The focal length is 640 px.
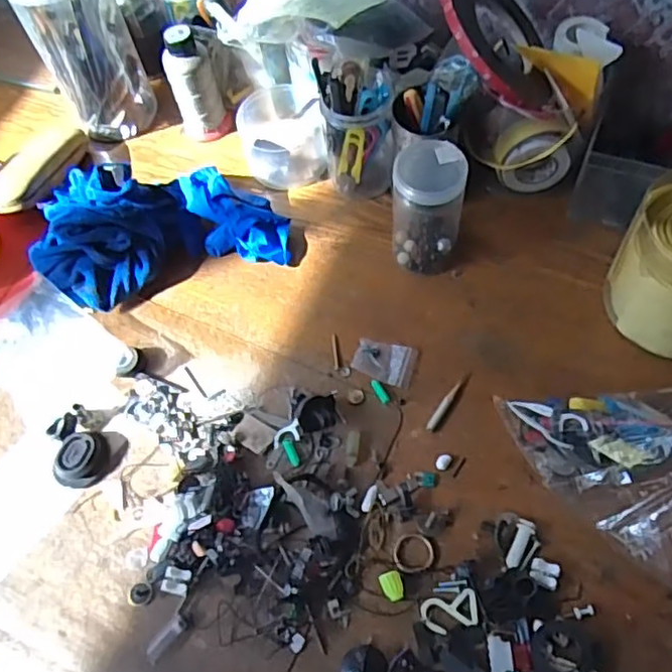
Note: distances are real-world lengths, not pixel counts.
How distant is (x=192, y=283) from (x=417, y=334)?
0.779 ft

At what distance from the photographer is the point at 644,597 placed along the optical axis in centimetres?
47.8

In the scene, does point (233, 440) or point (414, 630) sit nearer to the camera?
point (414, 630)

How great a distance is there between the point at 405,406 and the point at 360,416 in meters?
0.04

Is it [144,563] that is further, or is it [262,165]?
[262,165]

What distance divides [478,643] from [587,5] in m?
0.58

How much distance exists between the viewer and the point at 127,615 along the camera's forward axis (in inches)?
19.37

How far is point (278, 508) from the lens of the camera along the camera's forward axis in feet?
1.72

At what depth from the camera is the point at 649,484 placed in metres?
0.47

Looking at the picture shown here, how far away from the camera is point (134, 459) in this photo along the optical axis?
56.5 centimetres

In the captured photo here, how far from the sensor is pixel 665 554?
17.68 inches

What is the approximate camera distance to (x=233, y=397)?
1.932 feet

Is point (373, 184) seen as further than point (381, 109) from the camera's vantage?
Yes

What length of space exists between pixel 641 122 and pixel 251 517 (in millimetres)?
564

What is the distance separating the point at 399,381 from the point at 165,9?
0.52 meters

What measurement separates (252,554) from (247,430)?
0.355 feet

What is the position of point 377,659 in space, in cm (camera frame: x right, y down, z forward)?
(3.0, 23.8, 47.2)

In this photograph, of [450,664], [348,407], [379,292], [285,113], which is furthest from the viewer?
[285,113]

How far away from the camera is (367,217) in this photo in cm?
69.0

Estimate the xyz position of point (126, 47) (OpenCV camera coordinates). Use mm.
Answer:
(-238, -327, 723)

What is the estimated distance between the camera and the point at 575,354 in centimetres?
58.9

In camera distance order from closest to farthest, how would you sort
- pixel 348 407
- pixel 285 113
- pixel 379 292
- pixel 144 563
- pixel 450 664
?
pixel 450 664 → pixel 144 563 → pixel 348 407 → pixel 379 292 → pixel 285 113

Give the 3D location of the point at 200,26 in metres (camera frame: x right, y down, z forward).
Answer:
(-0.147, -0.337, 0.694)
